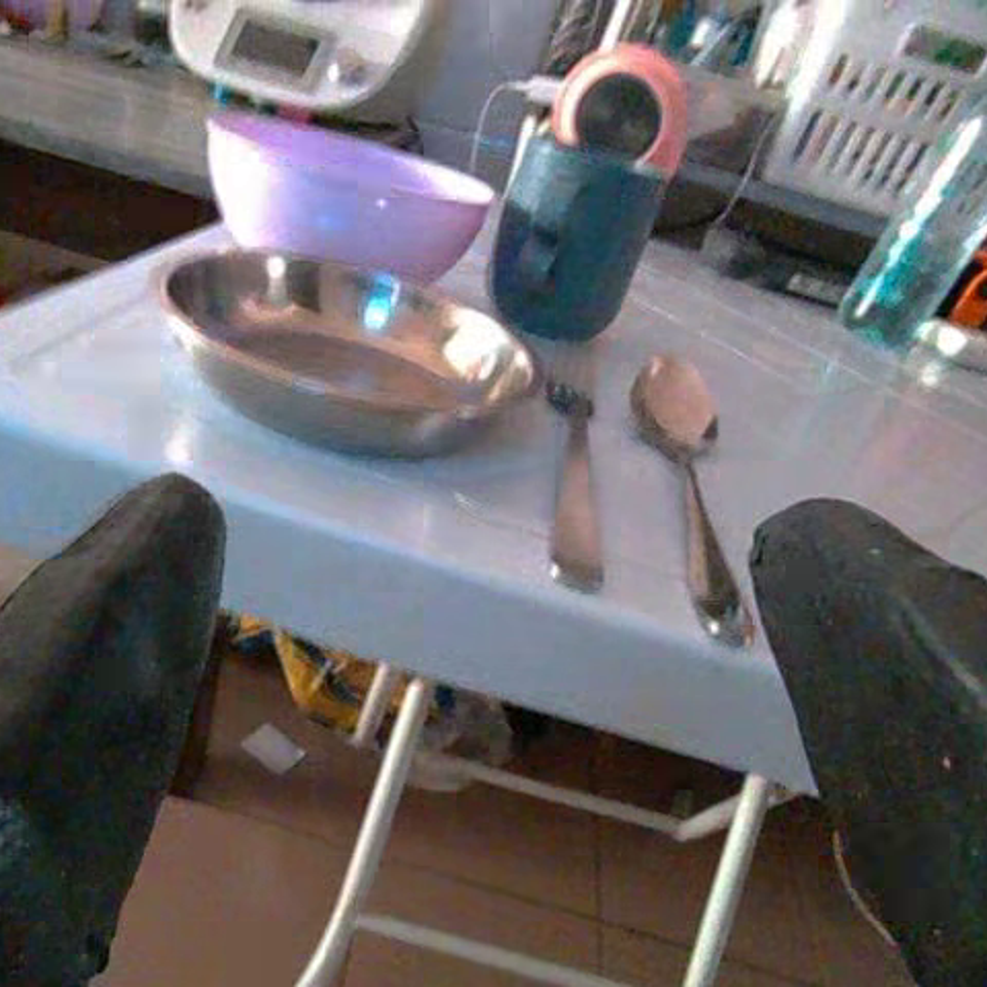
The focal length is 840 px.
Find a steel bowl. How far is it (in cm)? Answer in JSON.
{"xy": [356, 360], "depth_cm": 32.2}
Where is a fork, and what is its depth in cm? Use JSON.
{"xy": [576, 539], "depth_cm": 25.1}
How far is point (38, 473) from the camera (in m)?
0.227
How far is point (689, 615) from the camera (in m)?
0.234
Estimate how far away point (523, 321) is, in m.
0.429
